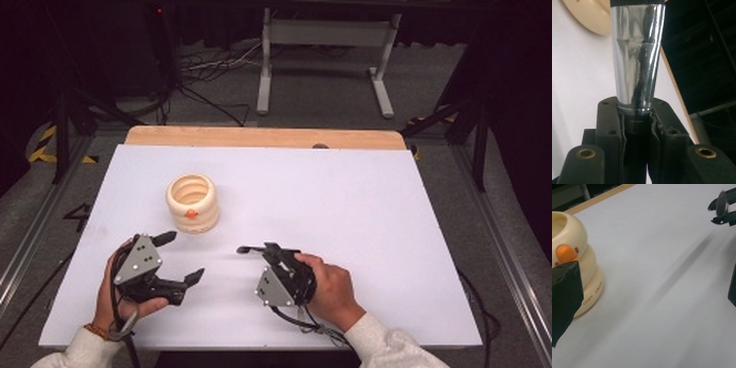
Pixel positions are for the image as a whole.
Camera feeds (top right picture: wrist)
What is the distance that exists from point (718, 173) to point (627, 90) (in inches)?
1.72

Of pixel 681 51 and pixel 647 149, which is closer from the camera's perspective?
pixel 647 149

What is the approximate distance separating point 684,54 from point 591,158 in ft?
5.544

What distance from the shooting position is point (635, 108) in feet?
0.299

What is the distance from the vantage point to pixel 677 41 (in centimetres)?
155.4

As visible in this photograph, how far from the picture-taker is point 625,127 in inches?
3.57

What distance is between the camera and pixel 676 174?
7.8 cm

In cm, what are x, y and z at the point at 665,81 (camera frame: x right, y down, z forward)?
(3.6, -1.8, 42.1)

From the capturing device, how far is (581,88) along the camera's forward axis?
20.3 cm

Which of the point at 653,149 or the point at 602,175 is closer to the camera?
the point at 602,175

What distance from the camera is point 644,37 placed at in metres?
0.084

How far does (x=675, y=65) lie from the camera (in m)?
1.758

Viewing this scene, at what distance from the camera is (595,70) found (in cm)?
23.5

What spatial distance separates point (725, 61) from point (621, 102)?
1.118 m

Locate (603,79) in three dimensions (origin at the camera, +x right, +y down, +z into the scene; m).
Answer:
(-0.043, -0.013, 0.242)

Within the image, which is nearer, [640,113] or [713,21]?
[640,113]

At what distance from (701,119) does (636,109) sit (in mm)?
1699
